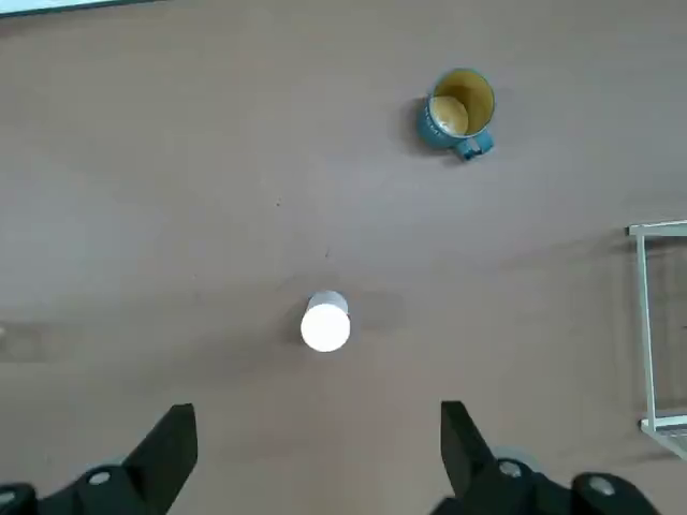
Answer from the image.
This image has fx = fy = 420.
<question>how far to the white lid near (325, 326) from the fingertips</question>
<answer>~32.8 centimetres</answer>
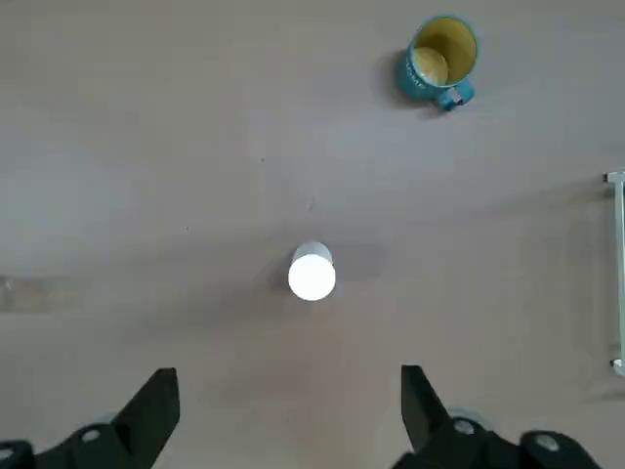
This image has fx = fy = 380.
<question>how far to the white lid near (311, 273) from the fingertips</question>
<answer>~30.1 centimetres</answer>
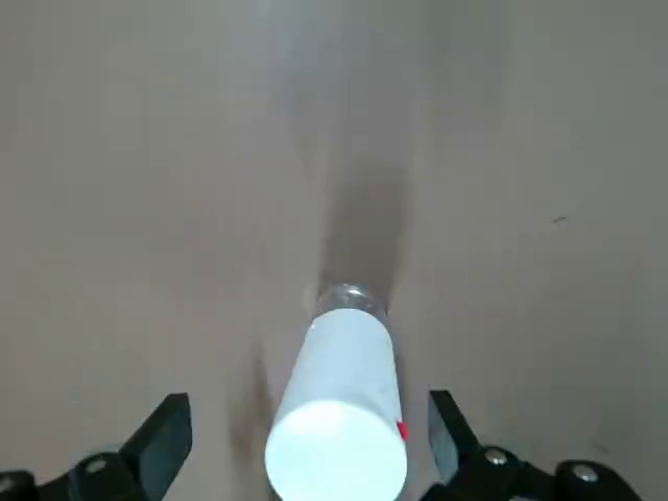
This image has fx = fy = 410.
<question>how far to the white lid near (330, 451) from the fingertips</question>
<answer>~2.5 centimetres</answer>
